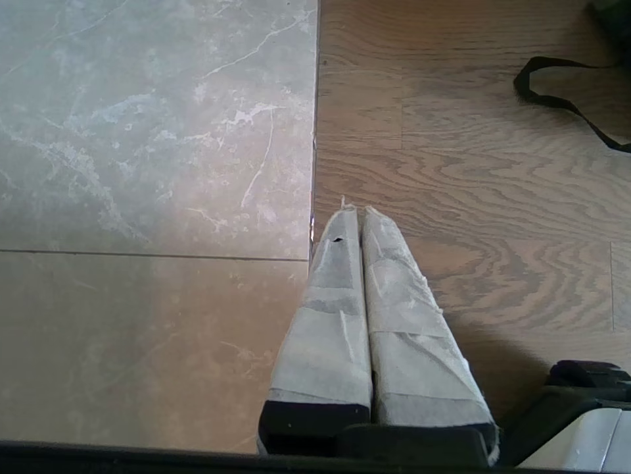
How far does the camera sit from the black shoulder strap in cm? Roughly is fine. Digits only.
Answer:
63
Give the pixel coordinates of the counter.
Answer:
Counter not found
